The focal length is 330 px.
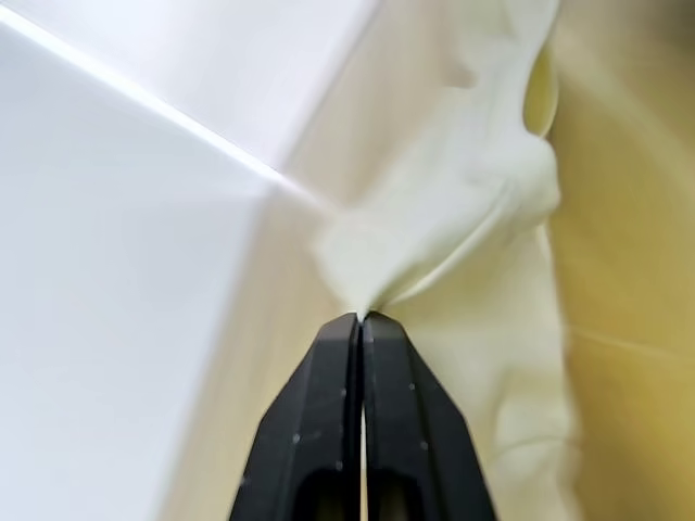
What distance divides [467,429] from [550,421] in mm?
94

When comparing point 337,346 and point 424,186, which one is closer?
point 337,346

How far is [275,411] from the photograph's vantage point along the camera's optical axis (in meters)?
0.063

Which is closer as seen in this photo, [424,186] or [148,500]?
[424,186]

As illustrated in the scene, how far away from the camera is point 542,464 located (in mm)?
125

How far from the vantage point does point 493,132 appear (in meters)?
0.202

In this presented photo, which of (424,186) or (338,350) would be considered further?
(424,186)

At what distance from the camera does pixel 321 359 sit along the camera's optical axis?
7.3 cm

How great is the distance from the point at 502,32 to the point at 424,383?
26.6cm

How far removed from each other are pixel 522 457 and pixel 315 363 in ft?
0.342

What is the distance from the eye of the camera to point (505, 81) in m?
0.208

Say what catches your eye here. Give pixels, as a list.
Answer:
- fabric [457,206]

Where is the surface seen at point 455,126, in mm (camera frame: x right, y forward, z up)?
(80, 253, 120)

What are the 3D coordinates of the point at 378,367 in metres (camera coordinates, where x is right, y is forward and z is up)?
(0.006, 0.069, -0.018)

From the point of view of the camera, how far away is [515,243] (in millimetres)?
158

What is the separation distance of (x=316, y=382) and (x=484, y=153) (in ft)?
0.612

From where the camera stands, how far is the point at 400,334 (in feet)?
0.257

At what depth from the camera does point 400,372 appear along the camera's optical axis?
6.8cm
